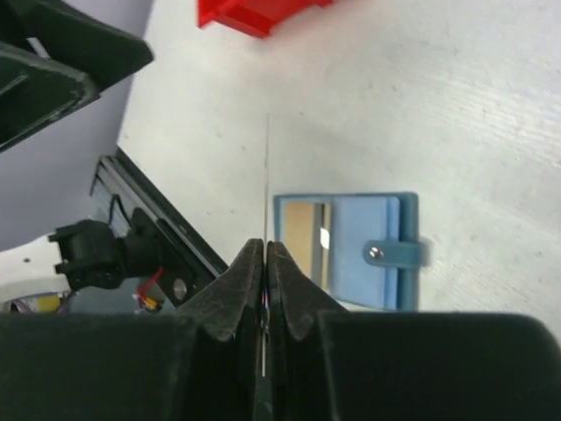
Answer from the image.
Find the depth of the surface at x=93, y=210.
31.9 inches.
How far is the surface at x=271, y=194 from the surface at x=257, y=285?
14.1 inches.
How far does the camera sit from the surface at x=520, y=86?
11.0 inches.
